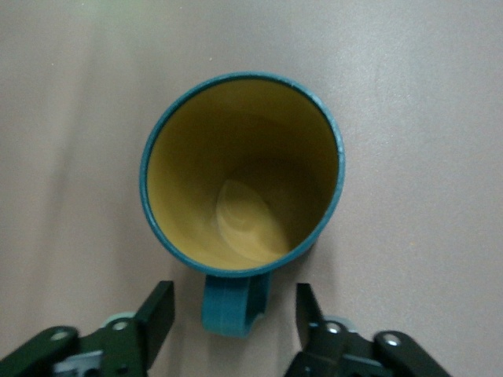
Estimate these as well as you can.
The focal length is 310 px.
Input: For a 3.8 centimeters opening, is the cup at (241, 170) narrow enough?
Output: No.
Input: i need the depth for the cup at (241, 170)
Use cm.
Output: About 21.8 centimeters.
